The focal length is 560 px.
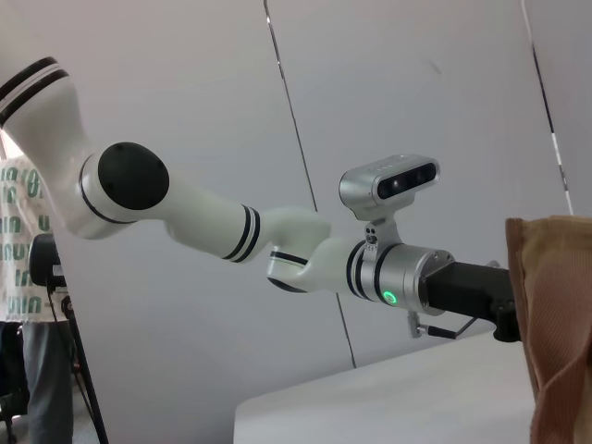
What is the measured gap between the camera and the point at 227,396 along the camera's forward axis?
882mm

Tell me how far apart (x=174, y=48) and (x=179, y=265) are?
335 millimetres

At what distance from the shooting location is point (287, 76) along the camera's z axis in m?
0.888

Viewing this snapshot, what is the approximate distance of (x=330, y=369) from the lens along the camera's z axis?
0.892 metres

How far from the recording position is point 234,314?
2.899 feet

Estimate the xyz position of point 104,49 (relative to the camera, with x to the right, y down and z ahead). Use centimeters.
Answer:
(-29.9, -26.2, 85.3)

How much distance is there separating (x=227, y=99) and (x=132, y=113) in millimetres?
145

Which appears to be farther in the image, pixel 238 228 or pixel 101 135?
pixel 101 135

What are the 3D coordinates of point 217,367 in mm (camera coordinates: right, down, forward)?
(-132, 226, 881)

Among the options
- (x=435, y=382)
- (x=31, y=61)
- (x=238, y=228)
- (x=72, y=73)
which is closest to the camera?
(x=31, y=61)

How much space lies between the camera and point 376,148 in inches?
35.65

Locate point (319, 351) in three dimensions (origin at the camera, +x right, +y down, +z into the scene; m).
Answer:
(0.028, 0.205, 0.894)

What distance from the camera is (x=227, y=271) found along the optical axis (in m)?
0.883

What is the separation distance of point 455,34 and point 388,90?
0.476 ft

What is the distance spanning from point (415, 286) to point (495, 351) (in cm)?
38.8

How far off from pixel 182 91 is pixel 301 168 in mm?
218

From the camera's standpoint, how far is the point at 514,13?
935 millimetres

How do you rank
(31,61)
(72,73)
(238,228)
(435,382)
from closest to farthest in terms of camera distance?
(31,61)
(238,228)
(435,382)
(72,73)

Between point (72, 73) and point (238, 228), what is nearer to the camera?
point (238, 228)

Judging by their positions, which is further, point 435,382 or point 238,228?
point 435,382

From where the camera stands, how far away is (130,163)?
470 mm

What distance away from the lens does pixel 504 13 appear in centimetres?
93.3

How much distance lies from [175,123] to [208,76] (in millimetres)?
90
